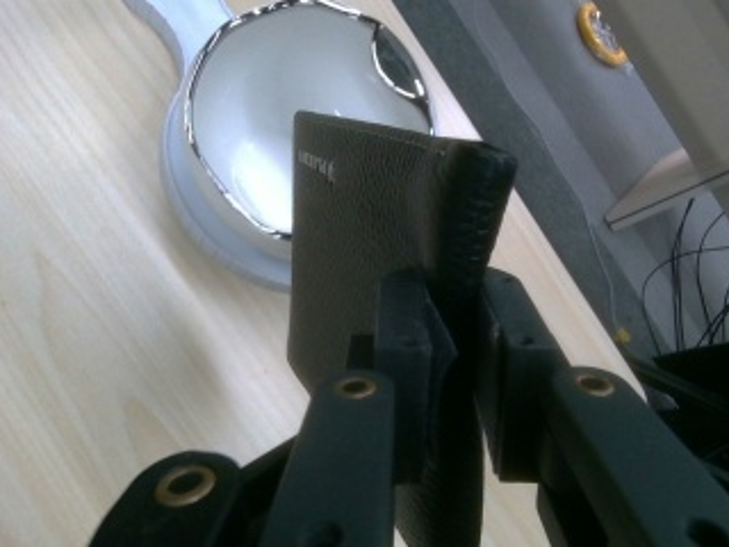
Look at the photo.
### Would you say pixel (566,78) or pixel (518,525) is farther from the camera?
pixel (566,78)

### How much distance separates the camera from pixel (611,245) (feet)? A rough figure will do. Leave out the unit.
5

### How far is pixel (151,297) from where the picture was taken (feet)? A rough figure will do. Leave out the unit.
1

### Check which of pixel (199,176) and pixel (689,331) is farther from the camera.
pixel (689,331)

